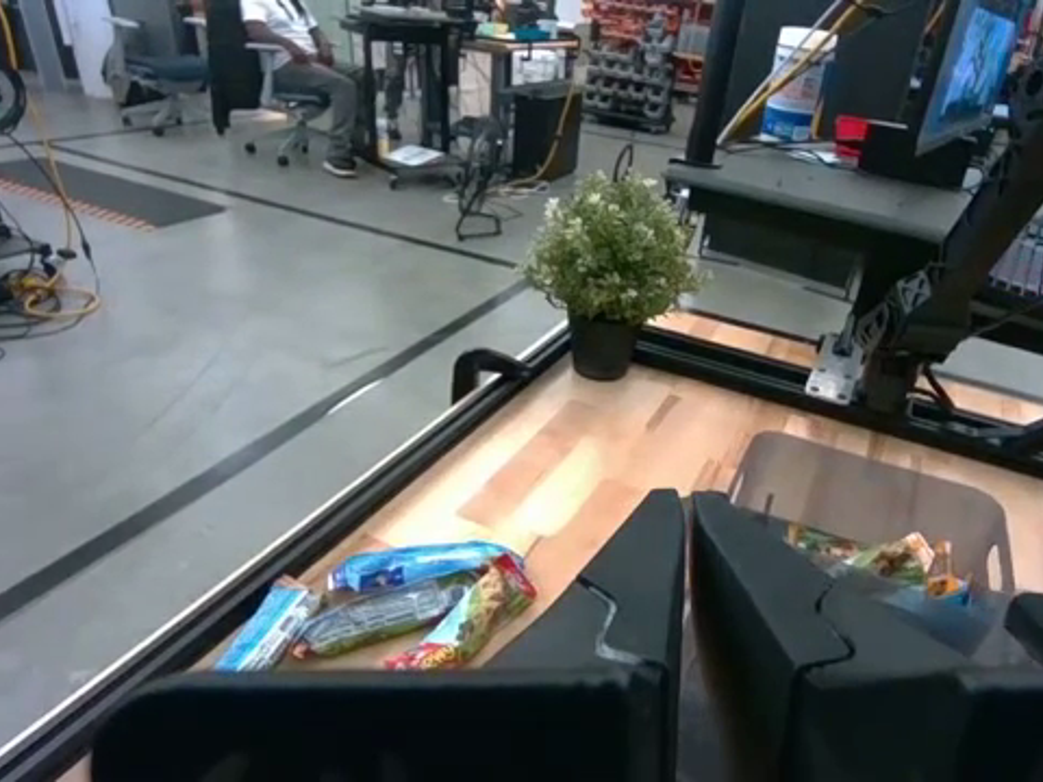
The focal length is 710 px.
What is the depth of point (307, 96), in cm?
387.5
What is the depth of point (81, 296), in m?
2.56
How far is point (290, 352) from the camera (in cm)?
233.0
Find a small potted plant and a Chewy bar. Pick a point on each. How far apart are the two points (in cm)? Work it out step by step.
Small potted plant: at (611, 272), depth ≈ 67.5 cm
Chewy bar: at (381, 615), depth ≈ 44.1 cm
Offset in the image plane ≈ 29.3 cm
Depth offset = 67.5 − 44.1 = 23.4 cm
Total distance = √(offset in the image plane² + depth offset²) = √(29.3² + 23.4²) = 37.5 cm
